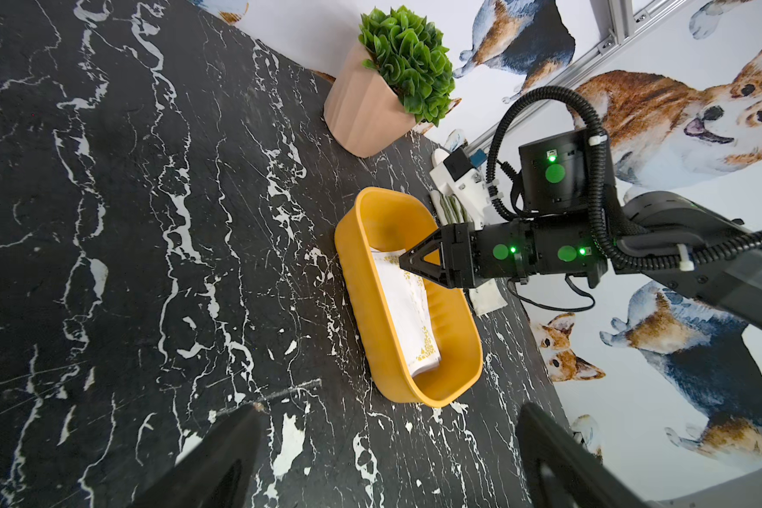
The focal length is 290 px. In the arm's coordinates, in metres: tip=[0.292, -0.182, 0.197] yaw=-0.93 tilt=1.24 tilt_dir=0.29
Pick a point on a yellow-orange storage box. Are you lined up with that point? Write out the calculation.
Yellow-orange storage box: at (388, 374)
Where the gripper would land if it went straight down: (206, 451)
Gap right in the image: about 0.136 m
Gap up in the image: about 0.066 m
Image right, in the arm's axes = (cos(yaw), sin(yaw)) = (cos(-0.93), sin(-0.93)) = (0.598, -0.802)
Image up, in the arm's axes = (-sin(yaw), cos(yaw)) = (0.802, 0.598)
Move = gap right * image right + gap up * image up = 0.136 * (0.598, -0.802) + 0.066 * (0.802, 0.598) = (0.134, -0.070) m
Goal = tip + move = (0.292, -0.182) + (0.134, -0.070) = (0.426, -0.252) m
Length of the move = sqrt(0.134^2 + (-0.070)^2) = 0.151 m
Lined up (within 0.02 m)? 0.151 >= 0.02, so no
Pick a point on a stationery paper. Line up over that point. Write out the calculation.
Stationery paper: at (406, 311)
Where the gripper would land if it went straight down: (206, 451)
Gap right in the image: about 0.175 m
Gap up in the image: about 0.146 m
Image right, in the arm's axes = (cos(yaw), sin(yaw)) = (cos(-0.93), sin(-0.93)) = (0.598, -0.802)
Image up, in the arm's axes = (-sin(yaw), cos(yaw)) = (0.802, 0.598)
Move = gap right * image right + gap up * image up = 0.175 * (0.598, -0.802) + 0.146 * (0.802, 0.598) = (0.222, -0.053) m
Goal = tip + move = (0.292, -0.182) + (0.222, -0.053) = (0.514, -0.235) m
Length of the move = sqrt(0.222^2 + (-0.053)^2) = 0.228 m
Lined up already (within 0.02 m)? 0.228 >= 0.02, so no
